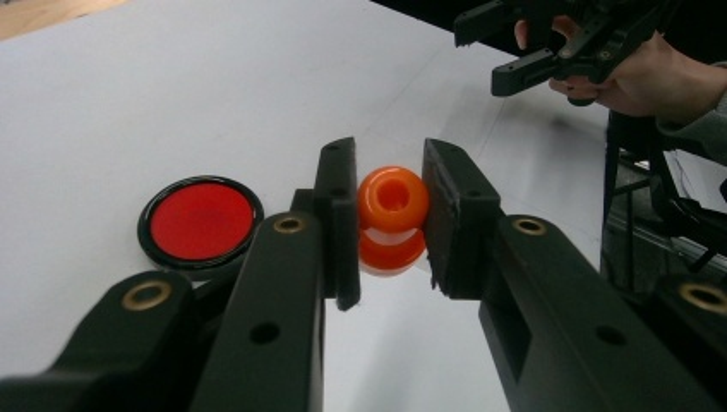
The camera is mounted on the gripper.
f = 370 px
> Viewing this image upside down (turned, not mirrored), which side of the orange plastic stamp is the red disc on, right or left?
Right.
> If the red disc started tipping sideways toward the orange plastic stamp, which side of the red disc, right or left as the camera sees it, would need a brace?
Right.
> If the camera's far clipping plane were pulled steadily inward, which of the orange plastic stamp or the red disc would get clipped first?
The red disc.
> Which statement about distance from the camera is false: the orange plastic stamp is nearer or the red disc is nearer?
The red disc is nearer.
